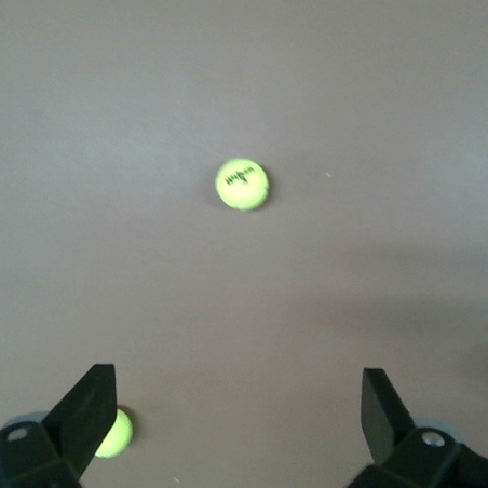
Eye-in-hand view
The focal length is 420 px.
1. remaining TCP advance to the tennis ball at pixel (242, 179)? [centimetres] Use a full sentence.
The fingertips would draw level with the tennis ball at pixel (242, 179) after a forward move of 39.6 cm.
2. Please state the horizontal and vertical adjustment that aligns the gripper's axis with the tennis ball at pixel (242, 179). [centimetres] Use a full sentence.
To center the tennis ball at pixel (242, 179) on the tool axis, the gripper moves 2.1 cm to the left and 9.8 cm up.
